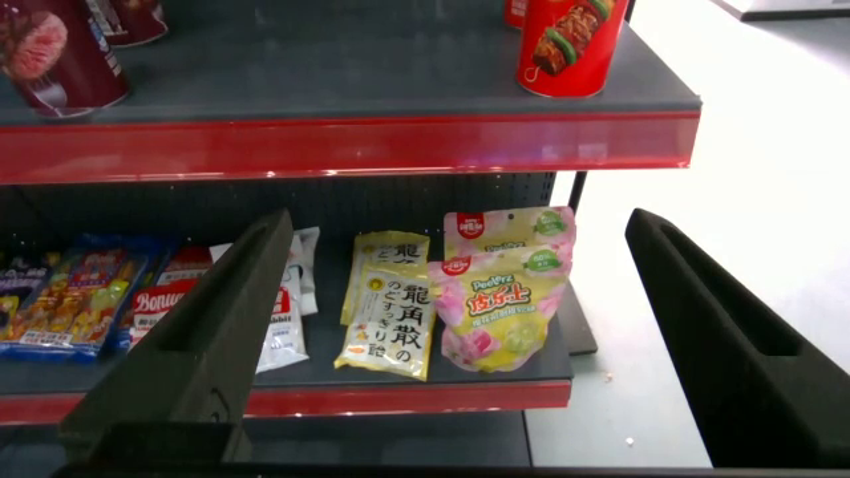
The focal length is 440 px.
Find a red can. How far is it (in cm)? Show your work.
Position in the image: (571, 31)
Edges: (521, 48), (614, 48)
Apparent size = 614 − 521 = 93 px
Actual size ≈ 6.0 cm
Distance from the camera = focal length × actual size / apparent size = 440 × 6.0 / 93 = 28.4 cm
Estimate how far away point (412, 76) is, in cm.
33.9
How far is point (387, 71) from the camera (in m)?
0.35
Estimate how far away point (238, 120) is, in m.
0.30
